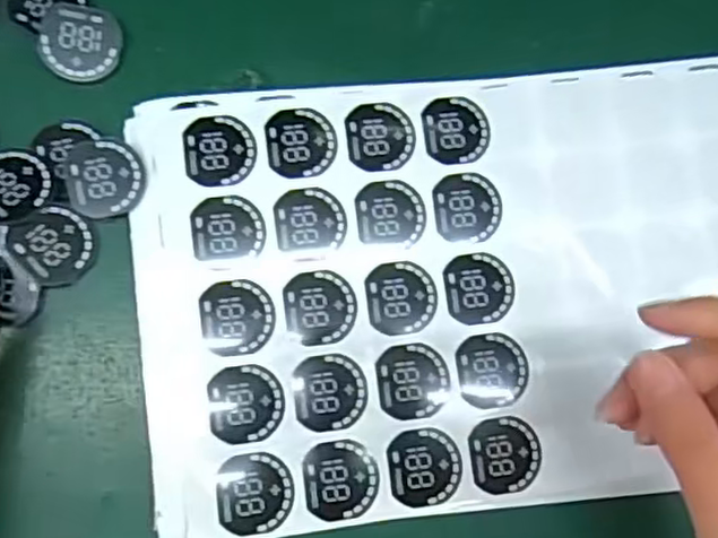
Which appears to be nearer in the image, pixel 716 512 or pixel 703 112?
pixel 716 512

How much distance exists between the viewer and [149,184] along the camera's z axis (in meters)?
0.307

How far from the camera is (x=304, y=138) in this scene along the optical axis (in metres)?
0.314

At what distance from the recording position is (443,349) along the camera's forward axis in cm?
30.7

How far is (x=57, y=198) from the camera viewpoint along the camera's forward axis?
0.992 ft

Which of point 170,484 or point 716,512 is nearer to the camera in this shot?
point 716,512

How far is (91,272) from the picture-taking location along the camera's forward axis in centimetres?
30.5

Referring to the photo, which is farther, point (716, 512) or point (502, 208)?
point (502, 208)

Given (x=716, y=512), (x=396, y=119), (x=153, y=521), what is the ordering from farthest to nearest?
(x=396, y=119) > (x=153, y=521) > (x=716, y=512)

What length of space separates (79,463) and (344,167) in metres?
0.155

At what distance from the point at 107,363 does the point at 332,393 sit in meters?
0.089

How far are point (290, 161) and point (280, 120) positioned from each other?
1.8 centimetres

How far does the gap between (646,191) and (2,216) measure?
0.865ft

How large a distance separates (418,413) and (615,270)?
0.105 metres

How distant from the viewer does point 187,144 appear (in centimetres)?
31.0

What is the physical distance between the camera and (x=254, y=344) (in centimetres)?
30.2

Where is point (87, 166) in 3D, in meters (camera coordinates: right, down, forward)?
(-0.108, -0.041, 0.307)

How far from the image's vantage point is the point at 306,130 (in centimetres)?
31.5

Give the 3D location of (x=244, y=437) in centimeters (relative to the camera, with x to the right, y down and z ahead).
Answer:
(-4.4, 6.5, 29.5)

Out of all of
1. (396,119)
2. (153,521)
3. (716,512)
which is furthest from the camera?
(396,119)

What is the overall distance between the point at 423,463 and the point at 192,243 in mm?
126

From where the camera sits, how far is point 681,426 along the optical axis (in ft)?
0.748

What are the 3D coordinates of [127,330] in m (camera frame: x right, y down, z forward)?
(-0.091, 0.024, 0.304)
